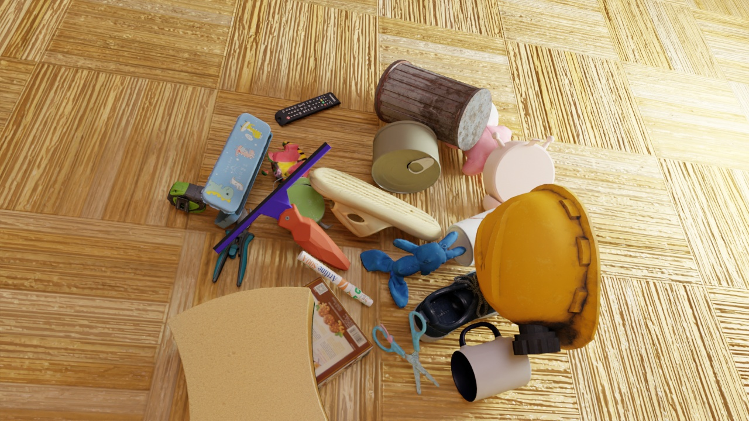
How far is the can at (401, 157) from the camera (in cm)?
100.7
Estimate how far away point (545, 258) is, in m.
0.74
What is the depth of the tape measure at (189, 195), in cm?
89.9
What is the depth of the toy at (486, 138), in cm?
112.2
